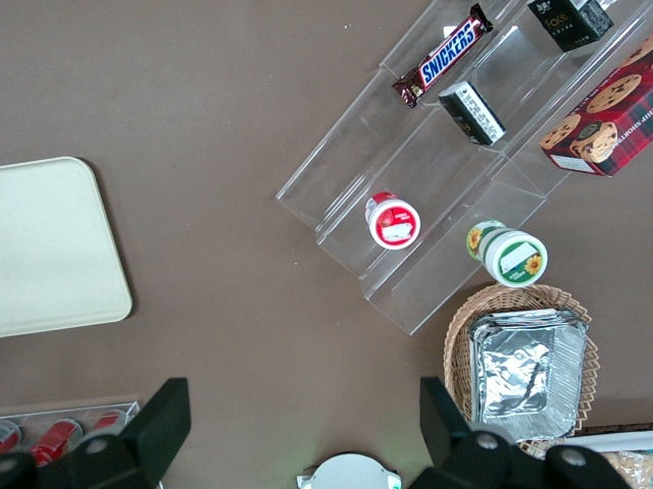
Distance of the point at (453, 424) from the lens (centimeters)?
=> 10.9 centimeters
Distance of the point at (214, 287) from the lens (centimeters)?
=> 63.7 centimeters
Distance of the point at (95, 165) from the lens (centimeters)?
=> 57.6 centimeters
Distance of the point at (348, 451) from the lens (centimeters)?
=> 73.9 centimeters
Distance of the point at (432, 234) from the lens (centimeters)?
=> 59.8 centimeters
